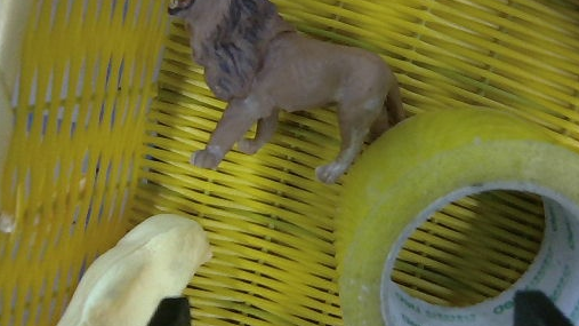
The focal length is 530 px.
1. By how much, and which way, is the tape at (448, 156) off to the side of the gripper?
A. left: 3cm
B. right: 3cm
B
2. How much should the claw move across and up or down to aim at the lion?
A. left: 3cm; down: 7cm
B. right: 3cm; up: 7cm
C. left: 3cm; up: 7cm
D. right: 3cm; down: 7cm
C
3. Find how much the tape at (448, 156) is above or below the end effector axis, per the wrist camera.
A. up: 4cm
B. down: 4cm
A
4. How far does the hand have to reach forward to get level with the lion?
A. 7cm
B. 5cm
B
5. How far into the scene is the tape at (448, 156), counting from the camera?
A. 36cm
B. 18cm
B
